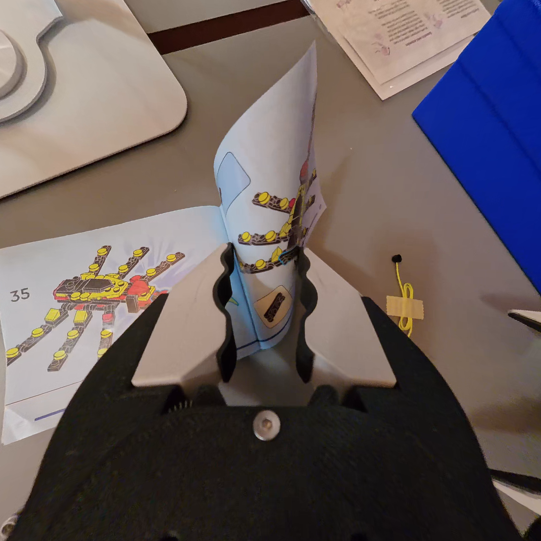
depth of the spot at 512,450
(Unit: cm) 18.3 cm.
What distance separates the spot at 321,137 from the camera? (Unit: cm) Roughly 19.8 cm.
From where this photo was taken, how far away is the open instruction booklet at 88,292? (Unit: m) Around 0.139 m.
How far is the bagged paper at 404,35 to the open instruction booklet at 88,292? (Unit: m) Just about 0.378 m.
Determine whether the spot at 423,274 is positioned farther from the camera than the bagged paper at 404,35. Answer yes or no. no
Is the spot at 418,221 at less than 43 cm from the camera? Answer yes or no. yes
